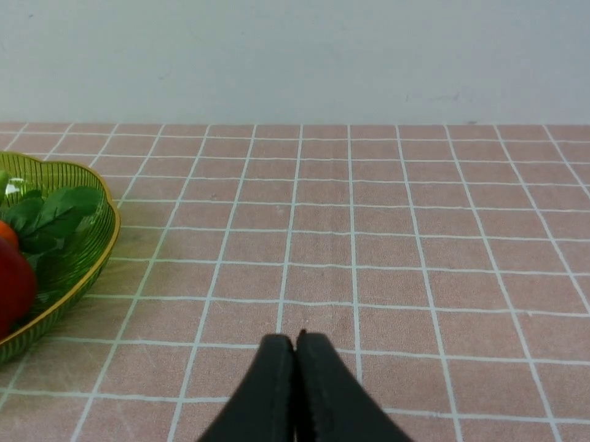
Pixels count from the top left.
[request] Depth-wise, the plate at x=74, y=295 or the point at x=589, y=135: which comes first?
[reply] the plate at x=74, y=295
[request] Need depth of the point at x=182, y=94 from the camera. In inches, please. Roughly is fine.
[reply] ~21 inches
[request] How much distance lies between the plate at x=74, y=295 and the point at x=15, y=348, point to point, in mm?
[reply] ~40 millimeters
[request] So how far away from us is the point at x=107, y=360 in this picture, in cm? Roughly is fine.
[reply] ~30 centimeters
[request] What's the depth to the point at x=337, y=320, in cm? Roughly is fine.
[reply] ~33 centimeters
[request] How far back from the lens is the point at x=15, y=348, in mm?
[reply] ~278 millimeters
